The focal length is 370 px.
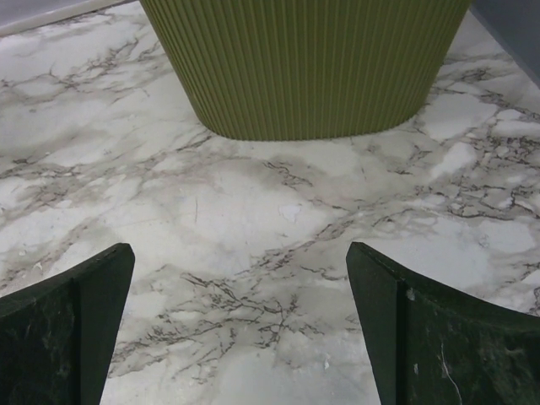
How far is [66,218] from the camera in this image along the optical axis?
27.6 centimetres

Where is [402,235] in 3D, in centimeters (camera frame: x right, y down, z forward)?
(8.7, 2.2, 24.4)

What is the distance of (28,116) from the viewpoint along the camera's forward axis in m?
0.337

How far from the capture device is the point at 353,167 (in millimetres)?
274

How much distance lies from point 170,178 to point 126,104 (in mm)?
101

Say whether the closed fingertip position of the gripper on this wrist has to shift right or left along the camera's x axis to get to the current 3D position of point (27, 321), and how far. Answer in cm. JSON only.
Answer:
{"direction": "left", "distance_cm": 4.1}

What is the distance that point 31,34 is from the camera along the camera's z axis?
0.403 m

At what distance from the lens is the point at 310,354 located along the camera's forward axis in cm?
21.3

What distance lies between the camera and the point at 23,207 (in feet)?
0.936

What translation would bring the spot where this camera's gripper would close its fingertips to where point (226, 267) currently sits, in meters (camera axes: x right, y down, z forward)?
(-0.016, 0.024, 0.096)

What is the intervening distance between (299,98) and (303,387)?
0.181 m

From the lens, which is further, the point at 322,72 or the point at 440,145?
the point at 440,145

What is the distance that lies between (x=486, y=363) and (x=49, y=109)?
1.276ft

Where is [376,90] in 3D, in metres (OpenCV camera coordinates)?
(0.071, -0.075, 0.247)

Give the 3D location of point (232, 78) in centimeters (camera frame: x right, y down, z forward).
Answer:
(-2.5, -8.1, 23.8)

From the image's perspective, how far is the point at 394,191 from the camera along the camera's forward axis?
0.855 ft

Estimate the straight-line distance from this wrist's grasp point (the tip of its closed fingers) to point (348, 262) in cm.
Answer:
4.6

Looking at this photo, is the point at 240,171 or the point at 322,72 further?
the point at 240,171

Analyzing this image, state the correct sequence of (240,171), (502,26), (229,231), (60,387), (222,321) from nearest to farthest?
(60,387) < (222,321) < (229,231) < (240,171) < (502,26)

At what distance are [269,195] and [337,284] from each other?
8.0 centimetres

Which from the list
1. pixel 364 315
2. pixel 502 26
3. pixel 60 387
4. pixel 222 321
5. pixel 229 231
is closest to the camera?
pixel 60 387

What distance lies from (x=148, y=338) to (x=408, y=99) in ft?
0.787

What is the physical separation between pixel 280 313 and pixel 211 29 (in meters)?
0.172

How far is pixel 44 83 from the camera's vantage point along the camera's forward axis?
1.172 ft

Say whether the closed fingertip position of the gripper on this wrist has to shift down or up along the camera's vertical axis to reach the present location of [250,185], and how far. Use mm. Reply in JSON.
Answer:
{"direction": "up", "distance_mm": 32}

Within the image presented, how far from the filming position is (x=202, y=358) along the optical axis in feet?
0.712

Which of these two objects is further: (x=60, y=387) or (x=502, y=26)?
(x=502, y=26)
